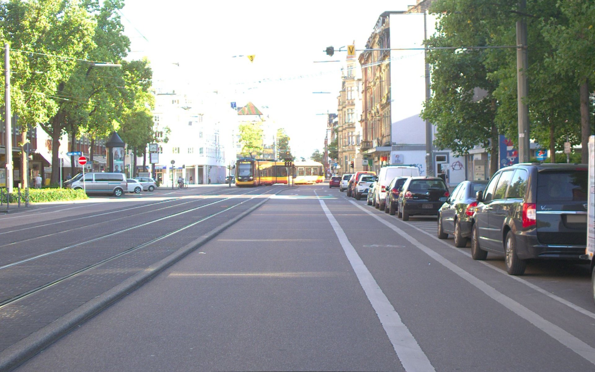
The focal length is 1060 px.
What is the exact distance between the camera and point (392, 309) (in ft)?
40.2

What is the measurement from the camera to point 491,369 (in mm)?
8501

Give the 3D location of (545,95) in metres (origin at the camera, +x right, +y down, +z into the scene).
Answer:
(8.55, -2.95, 36.27)

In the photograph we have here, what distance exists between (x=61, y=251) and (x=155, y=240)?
11.8 feet

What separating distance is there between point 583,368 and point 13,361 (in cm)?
453

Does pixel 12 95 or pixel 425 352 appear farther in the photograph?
pixel 12 95

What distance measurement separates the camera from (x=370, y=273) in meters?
16.6

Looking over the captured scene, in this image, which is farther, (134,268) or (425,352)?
(134,268)

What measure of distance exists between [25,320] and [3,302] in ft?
5.85

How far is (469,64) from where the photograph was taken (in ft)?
162

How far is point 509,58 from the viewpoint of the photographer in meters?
40.2

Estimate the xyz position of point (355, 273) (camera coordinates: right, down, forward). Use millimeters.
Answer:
(950, 1426, 16672)

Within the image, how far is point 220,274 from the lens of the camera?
53.2ft

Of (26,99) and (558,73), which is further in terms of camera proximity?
(26,99)

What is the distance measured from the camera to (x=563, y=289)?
14.6 meters

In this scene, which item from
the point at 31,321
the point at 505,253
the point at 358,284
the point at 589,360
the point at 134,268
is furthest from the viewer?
the point at 505,253

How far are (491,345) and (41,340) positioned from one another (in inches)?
159

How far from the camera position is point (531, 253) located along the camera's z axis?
52.2 ft

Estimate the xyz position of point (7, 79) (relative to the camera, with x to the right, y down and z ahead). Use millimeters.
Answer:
(-19958, -7086, 73571)

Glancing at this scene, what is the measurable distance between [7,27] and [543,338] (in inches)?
2765

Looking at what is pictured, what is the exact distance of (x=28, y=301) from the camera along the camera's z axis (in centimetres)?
1254

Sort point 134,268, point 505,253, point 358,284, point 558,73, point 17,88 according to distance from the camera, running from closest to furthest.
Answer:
point 358,284
point 134,268
point 505,253
point 558,73
point 17,88

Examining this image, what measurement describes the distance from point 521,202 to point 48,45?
6454 centimetres
